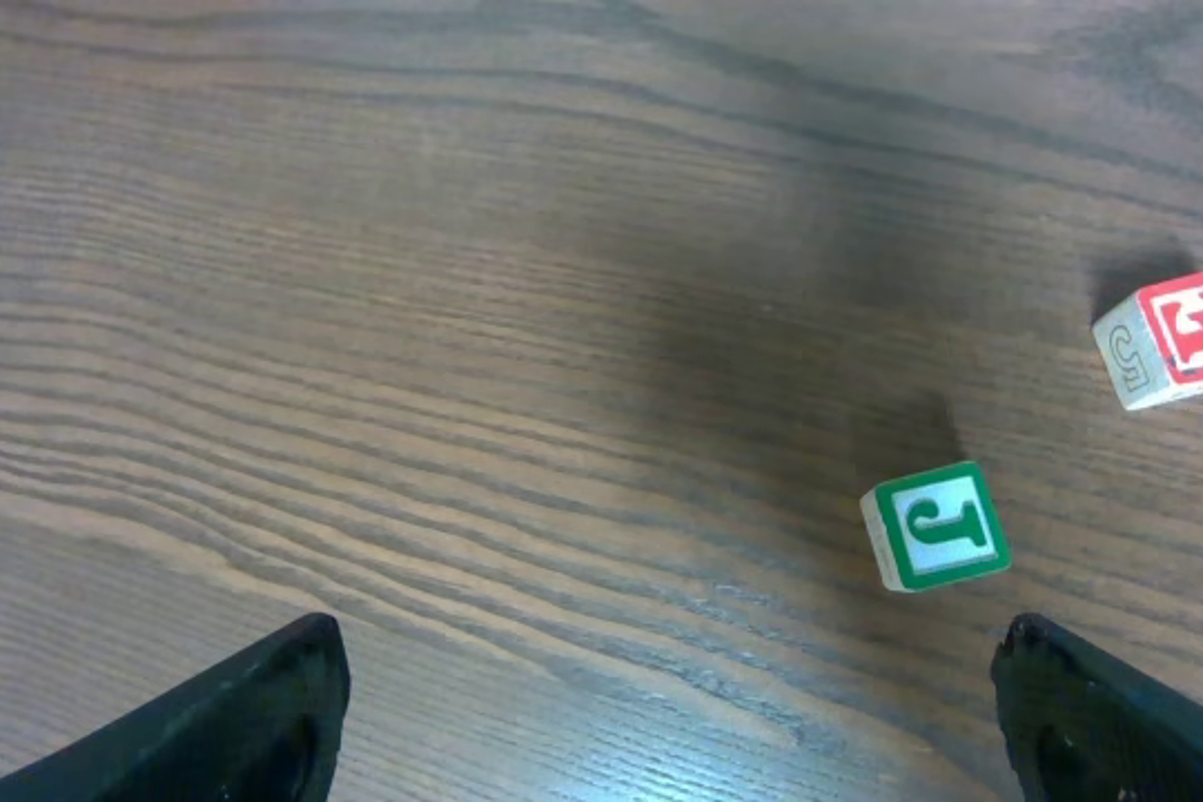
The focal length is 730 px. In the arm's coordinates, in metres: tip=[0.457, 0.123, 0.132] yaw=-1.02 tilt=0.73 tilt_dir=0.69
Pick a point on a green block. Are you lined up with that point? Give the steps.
Green block: pixel (930, 511)
Spot straight below the gripper: (711, 624)
Gap right in the picture ≈ 0.062 m
Gap up in the picture ≈ 0.031 m
Picture right, in the arm's axes = (cos(yaw), sin(yaw)) = (cos(-1.02), sin(-1.02)) = (0.523, -0.852)
Picture up, in the arm's axes = (-sin(yaw), cos(yaw)) = (0.852, 0.523)
Move = gap right · picture right + gap up · picture up = 0.062 · (0.523, -0.852) + 0.031 · (0.852, 0.523) = (0.059, -0.037) m
New position = tip + move = (0.457, 0.123) + (0.059, -0.037) = (0.516, 0.086) m
Length of the move = √(0.059² + (-0.037)²) = 0.070 m
Lined up (within 0.02 m)? 0.070 ≥ 0.02, so no
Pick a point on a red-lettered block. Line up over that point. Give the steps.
Red-lettered block: pixel (1186, 337)
Spot straight below the gripper: (711, 624)
Gap right in the picture ≈ 0.134 m
Gap up in the picture ≈ 0.079 m
Picture right, in the arm's axes = (cos(yaw), sin(yaw)) = (cos(-1.02), sin(-1.02)) = (0.523, -0.852)
Picture up, in the arm's axes = (-sin(yaw), cos(yaw)) = (0.852, 0.523)
Move = gap right · picture right + gap up · picture up = 0.134 · (0.523, -0.852) + 0.079 · (0.852, 0.523) = (0.137, -0.073) m
New position = tip + move = (0.457, 0.123) + (0.137, -0.073) = (0.594, 0.050) m
Length of the move = √(0.137² + (-0.073)²) = 0.155 m
Lined up before the move (within 0.02 m)? 0.155 ≥ 0.02, so no
